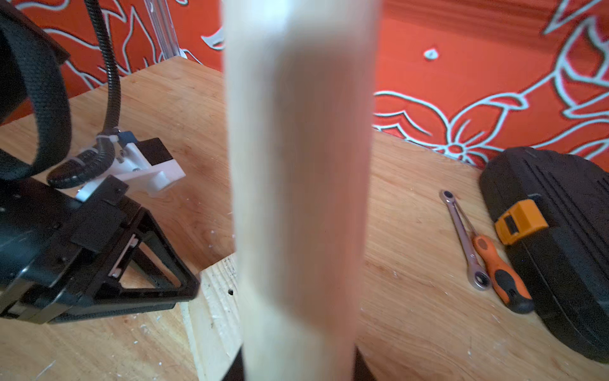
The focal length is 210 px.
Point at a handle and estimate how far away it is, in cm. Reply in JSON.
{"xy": [508, 284], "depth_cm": 23.8}
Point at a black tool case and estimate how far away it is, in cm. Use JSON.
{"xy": [519, 173], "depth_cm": 29.0}
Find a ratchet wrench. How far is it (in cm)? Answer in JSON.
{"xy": [479, 278], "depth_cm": 26.0}
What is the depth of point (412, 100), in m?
0.403
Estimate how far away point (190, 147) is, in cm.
35.8
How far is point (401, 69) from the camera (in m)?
0.382
